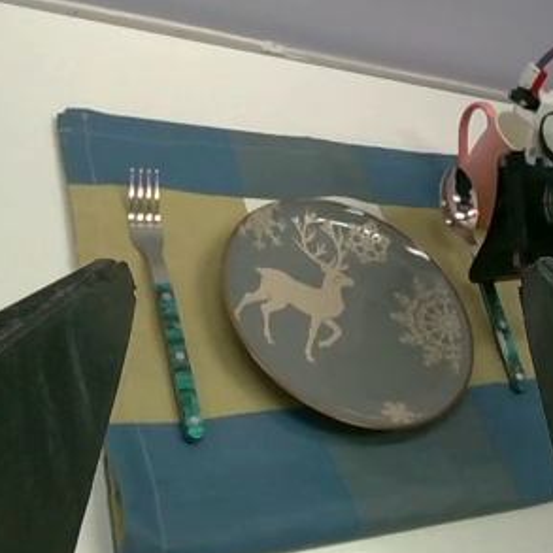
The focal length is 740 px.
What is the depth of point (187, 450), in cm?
44.4
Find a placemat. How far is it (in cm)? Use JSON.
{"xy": [282, 478], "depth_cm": 45.8}
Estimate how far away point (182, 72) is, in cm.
70.7
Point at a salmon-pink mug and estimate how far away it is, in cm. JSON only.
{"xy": [504, 134], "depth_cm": 67.4}
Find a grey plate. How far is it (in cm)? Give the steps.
Pixel: (365, 338)
Edges: (237, 231), (457, 397)
Span in the image = sqrt((457 - 237)^2 + (397 - 231)^2) = 276 px
Actual span: about 20.8 cm
Distance from the camera = focal length * actual span / span in the image = 740 * 20.8 / 276 = 55.8 cm
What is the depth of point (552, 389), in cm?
13.1
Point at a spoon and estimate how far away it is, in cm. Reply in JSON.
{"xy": [457, 197], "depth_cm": 67.4}
